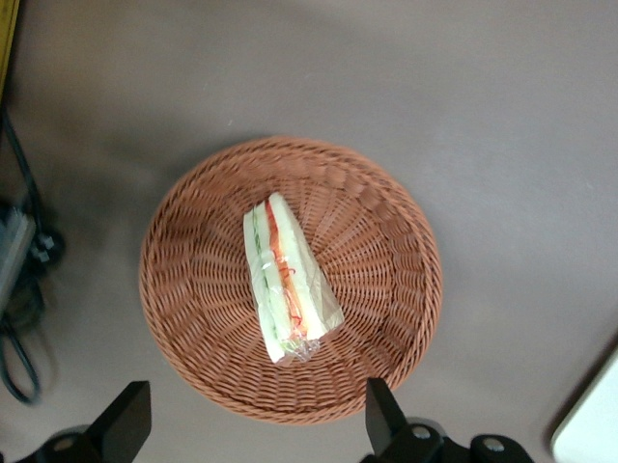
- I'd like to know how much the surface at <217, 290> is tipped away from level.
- 6 deg
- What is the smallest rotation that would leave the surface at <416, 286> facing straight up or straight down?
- 62 deg
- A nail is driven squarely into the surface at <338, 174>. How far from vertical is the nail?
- 63 deg
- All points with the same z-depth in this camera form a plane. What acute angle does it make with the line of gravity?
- 78 deg
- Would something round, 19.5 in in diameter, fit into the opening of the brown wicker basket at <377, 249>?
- no
